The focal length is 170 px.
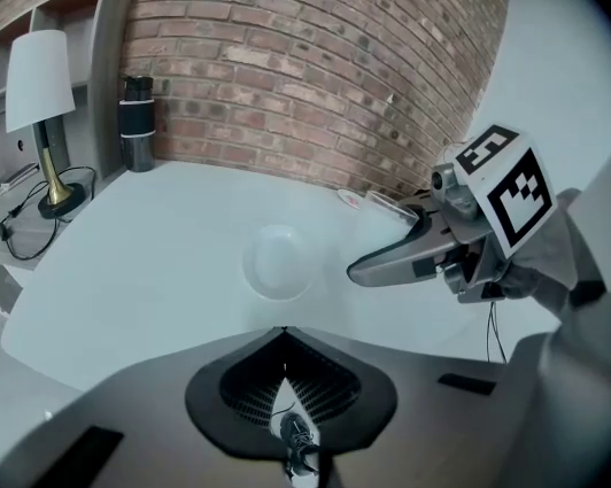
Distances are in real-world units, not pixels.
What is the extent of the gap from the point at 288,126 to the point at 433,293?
63.5 centimetres

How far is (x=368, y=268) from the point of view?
0.485ft

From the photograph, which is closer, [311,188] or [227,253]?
[227,253]

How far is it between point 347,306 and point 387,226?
171 millimetres

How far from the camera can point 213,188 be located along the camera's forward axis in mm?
381

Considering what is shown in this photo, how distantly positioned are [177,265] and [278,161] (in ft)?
1.55

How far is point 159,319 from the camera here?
0.474 ft

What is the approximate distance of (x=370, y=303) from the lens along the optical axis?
29.6cm

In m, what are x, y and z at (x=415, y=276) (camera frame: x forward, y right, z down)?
(0.135, 0.093, 0.027)

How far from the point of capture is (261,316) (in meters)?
0.20

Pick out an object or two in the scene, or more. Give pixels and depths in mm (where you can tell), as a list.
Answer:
- dish (278, 262): 279 mm
- white-shaded lamp (40, 93)
- black bottle (134, 124)

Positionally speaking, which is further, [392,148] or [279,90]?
[392,148]

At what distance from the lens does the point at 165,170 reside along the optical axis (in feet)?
1.22

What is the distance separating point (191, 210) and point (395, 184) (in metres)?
0.81

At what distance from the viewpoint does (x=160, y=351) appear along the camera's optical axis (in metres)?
0.12

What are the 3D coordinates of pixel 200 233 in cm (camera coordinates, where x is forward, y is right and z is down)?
(26.2, -17.8, -1.8)

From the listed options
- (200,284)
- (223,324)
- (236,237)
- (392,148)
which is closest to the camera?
(223,324)

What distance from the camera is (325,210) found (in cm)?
50.5
